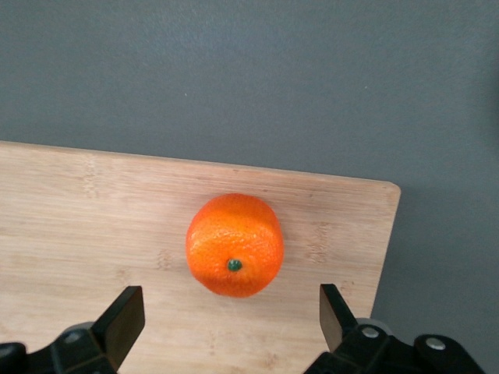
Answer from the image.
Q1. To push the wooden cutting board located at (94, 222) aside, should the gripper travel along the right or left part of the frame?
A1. left

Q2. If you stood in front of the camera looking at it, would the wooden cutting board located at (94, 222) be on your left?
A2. no

